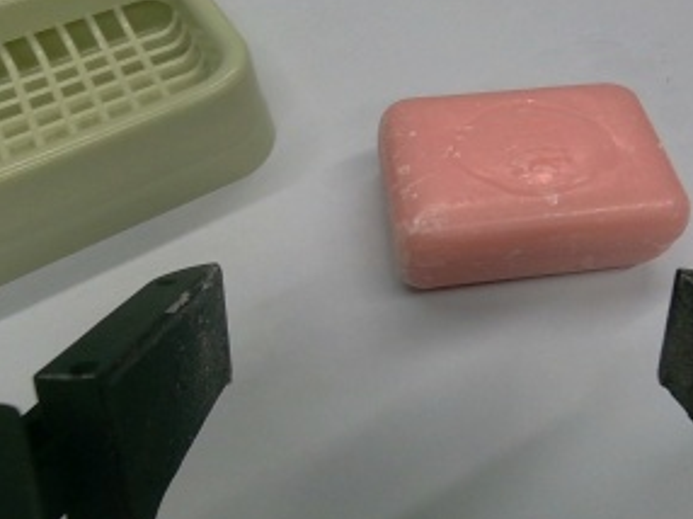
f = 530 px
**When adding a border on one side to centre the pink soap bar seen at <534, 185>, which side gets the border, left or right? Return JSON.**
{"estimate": "right"}

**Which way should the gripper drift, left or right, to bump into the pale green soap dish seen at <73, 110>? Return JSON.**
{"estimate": "left"}

